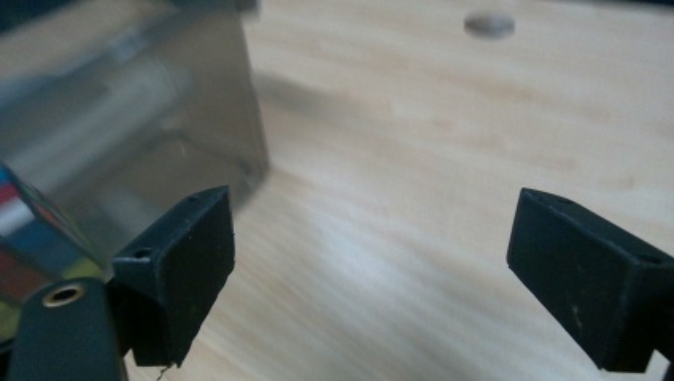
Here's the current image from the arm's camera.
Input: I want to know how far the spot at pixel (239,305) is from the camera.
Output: 186 mm
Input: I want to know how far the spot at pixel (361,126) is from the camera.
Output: 269 mm
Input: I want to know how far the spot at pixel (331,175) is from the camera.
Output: 239 mm
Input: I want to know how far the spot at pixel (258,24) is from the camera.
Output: 400 mm
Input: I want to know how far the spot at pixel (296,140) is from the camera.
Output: 266 mm
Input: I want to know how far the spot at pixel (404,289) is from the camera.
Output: 183 mm
